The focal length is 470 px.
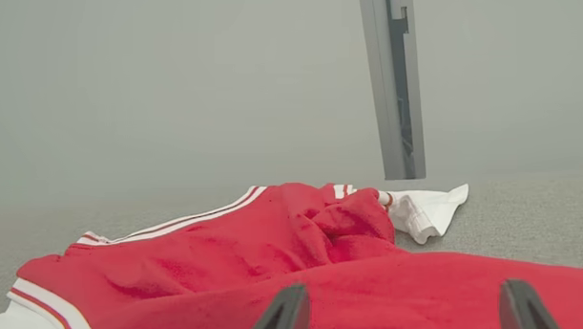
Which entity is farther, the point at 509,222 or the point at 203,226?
the point at 203,226

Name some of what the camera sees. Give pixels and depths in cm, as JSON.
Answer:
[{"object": "garment", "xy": [378, 301], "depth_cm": 22.7}]

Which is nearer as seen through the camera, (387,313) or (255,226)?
(387,313)

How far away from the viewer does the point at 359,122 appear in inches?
29.93

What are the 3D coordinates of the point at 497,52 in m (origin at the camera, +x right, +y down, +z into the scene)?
(0.287, -0.161, 0.656)

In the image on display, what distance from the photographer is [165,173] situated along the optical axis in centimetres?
90.7

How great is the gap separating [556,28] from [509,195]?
0.36m

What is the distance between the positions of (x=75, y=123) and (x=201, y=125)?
0.23m

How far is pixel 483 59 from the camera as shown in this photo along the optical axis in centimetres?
66.7

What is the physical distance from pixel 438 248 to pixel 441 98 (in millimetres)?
437

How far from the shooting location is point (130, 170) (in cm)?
92.7

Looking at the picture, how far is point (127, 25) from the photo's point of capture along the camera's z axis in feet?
2.70

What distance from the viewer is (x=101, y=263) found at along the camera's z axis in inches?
14.39

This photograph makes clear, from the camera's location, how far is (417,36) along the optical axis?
692 millimetres

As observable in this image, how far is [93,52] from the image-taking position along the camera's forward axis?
85.7 centimetres

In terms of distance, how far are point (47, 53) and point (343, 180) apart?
1.663 feet

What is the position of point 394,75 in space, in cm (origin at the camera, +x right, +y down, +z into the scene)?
(15.4, -13.4, 72.7)

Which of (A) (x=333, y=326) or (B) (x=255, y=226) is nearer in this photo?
(A) (x=333, y=326)
